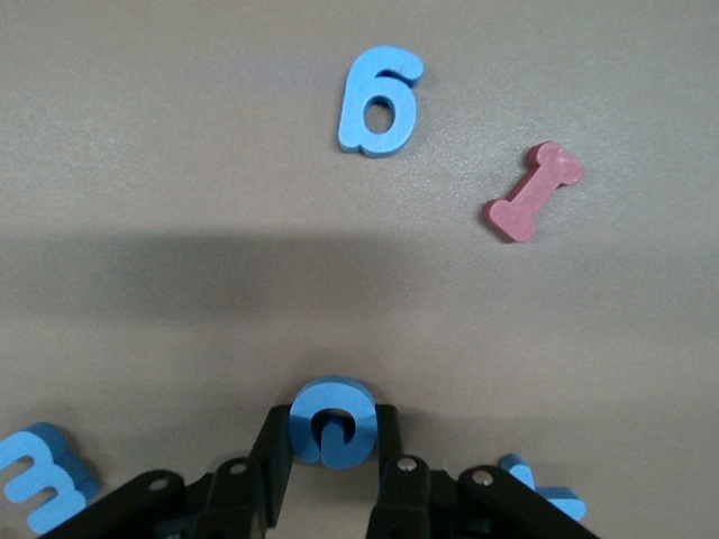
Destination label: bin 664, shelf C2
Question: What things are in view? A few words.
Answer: Blue character-shaped pieces, a pink piece, black gripper fingers

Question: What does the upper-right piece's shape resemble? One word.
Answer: Bone

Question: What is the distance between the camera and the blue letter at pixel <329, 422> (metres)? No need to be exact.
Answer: The blue letter at pixel <329, 422> sits about 0.15 m away.

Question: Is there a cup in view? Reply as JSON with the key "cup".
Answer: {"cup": "no"}

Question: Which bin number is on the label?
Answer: The label says bin 664.

